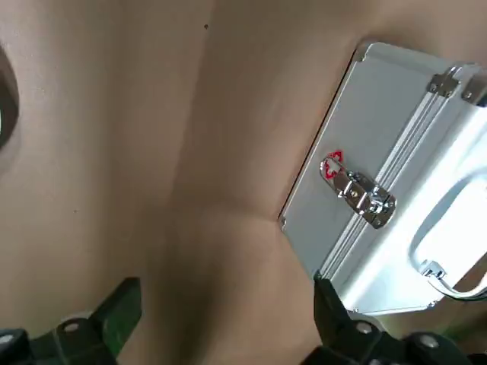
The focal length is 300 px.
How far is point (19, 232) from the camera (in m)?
0.31
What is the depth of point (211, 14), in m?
0.25
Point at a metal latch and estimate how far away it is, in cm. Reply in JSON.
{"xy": [359, 189], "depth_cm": 26.7}
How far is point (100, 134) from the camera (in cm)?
27.7
